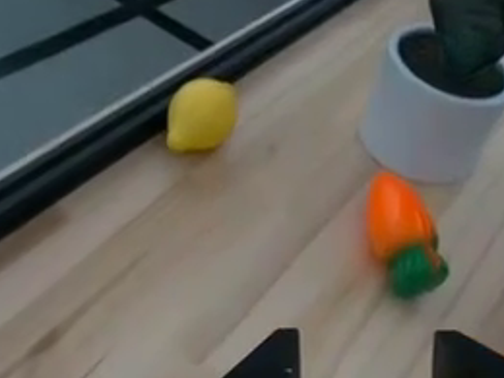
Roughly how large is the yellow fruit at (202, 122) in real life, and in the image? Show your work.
Actual span ~ 4.5 cm
Edge pixels: (202, 80), (202, 150)
Apparent span = 150 - 80 = 70 px
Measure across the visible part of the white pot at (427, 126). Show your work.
Actual span ~ 8.6 cm
Edge pixels: (375, 85), (491, 130)
Apparent span = sqrt((491 - 375)**2 + (130 - 85)**2) = 124 px
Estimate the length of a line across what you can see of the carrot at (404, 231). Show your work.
Actual span ~ 4.1 cm
Edge pixels: (371, 248), (431, 218)
Apparent span = sqrt((431 - 371)**2 + (248 - 218)**2) = 67 px
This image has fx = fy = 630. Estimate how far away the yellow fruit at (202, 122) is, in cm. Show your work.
Distance from the camera = focal length * actual span / apparent span = 630 * 4.5 / 70 = 40.5 cm
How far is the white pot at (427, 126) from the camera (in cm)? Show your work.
Distance from the camera = focal length * actual span / apparent span = 630 * 8.6 / 124 = 43.7 cm
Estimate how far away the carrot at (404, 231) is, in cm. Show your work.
Distance from the camera = focal length * actual span / apparent span = 630 * 4.1 / 67 = 38.6 cm
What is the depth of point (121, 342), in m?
0.325
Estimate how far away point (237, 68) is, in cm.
48.3
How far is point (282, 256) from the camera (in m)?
0.386
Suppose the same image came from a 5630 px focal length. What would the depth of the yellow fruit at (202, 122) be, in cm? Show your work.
Distance from the camera = focal length * actual span / apparent span = 5630 * 4.5 / 70 = 361.9 cm
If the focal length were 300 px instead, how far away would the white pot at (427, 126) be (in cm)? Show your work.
Distance from the camera = focal length * actual span / apparent span = 300 * 8.6 / 124 = 20.8 cm
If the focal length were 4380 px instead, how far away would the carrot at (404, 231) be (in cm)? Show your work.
Distance from the camera = focal length * actual span / apparent span = 4380 * 4.1 / 67 = 268.0 cm
